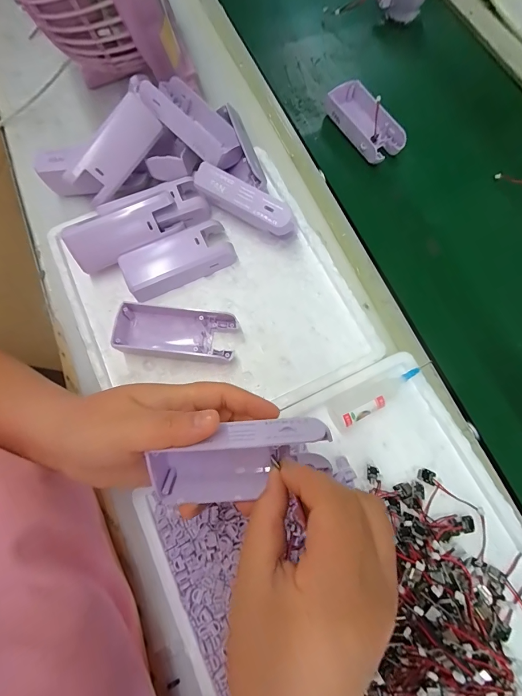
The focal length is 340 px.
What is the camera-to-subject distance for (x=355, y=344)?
32.6cm

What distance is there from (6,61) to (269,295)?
488 millimetres

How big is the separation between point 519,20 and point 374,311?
0.498 meters

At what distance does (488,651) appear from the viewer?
0.699 feet

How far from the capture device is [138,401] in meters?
0.207

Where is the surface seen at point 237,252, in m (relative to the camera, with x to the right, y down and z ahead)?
(-0.024, -0.100, 0.359)

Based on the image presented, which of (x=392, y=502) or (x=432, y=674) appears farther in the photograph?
(x=392, y=502)

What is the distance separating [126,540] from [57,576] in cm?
10.0

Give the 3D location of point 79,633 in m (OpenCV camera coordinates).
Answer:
(-0.101, 0.159, 0.191)

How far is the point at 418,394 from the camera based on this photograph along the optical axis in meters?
0.309

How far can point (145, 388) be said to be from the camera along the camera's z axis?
0.215 meters

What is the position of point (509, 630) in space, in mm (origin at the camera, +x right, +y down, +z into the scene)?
(187, 213, 259)

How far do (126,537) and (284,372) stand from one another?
0.198 meters

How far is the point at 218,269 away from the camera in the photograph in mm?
349

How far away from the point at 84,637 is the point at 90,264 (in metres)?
0.289

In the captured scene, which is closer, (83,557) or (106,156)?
(83,557)

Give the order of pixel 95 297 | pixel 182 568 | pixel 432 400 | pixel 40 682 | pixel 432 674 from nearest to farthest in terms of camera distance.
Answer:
pixel 40 682
pixel 432 674
pixel 182 568
pixel 432 400
pixel 95 297

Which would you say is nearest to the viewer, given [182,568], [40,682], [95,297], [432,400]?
[40,682]

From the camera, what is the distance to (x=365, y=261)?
37.6 cm

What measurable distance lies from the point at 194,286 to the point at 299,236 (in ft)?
0.400

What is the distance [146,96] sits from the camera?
0.326 metres

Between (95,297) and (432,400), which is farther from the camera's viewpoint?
(95,297)

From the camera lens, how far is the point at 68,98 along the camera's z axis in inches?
17.28
